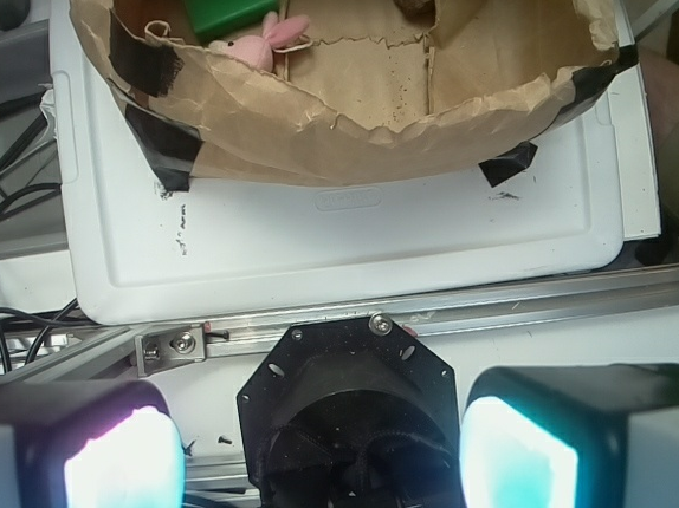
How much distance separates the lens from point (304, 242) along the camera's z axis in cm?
28.2

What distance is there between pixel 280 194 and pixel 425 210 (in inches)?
4.13

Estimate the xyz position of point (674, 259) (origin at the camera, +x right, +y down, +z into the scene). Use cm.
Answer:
(27.3, 0.4, 31.0)

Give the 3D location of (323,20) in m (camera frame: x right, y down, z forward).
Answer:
(-0.011, -0.165, 0.273)

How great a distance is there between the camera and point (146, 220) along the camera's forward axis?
0.908 ft

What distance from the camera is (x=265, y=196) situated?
0.923 ft

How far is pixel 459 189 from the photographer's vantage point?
29.0 cm

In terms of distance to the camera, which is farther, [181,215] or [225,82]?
[181,215]

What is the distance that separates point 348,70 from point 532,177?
0.155 meters

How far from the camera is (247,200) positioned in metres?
0.281

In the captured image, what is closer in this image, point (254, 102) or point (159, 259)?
point (254, 102)

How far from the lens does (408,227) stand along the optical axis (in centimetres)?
28.7

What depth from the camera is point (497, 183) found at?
0.286m

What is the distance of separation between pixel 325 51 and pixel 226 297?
7.39 inches

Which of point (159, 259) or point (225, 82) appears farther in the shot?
point (159, 259)

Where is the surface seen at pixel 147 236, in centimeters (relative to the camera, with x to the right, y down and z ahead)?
(-14.1, -1.3, 27.6)

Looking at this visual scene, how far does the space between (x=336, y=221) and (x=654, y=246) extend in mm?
257

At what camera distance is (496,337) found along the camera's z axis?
0.991ft

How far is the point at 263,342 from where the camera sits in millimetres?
279
